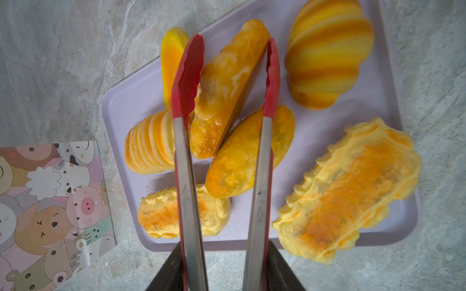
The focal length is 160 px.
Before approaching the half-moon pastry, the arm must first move 4 millimeters right and 74 millimeters up.
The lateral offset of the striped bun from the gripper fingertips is 85 millimeters right.
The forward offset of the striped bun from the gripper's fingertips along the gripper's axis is 90 millimeters.
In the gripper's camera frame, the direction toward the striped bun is up.
